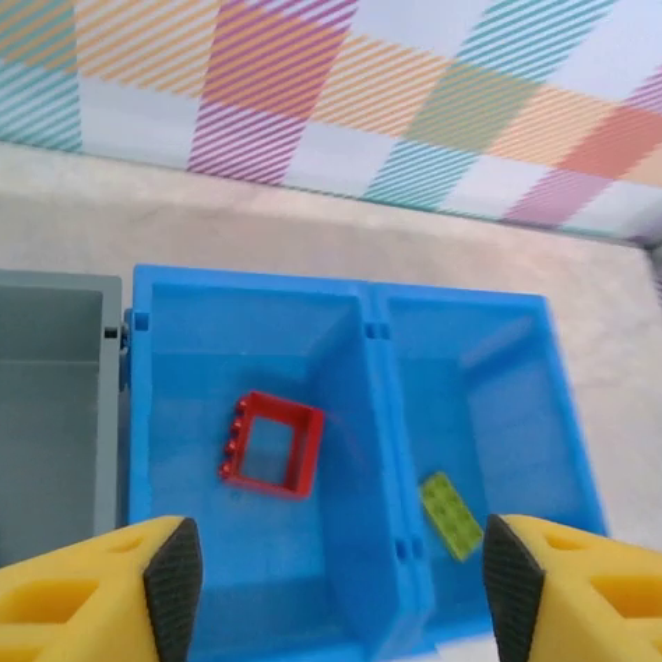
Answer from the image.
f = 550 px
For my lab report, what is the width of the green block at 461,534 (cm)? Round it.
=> Maybe 3 cm.
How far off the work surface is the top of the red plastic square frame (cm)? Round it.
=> Its top is 3 cm up.
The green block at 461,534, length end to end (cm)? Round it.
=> Estimated 7 cm.
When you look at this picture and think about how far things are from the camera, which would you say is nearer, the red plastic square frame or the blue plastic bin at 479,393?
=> The red plastic square frame is nearer.
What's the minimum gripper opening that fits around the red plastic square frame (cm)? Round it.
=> Approximately 6 cm.
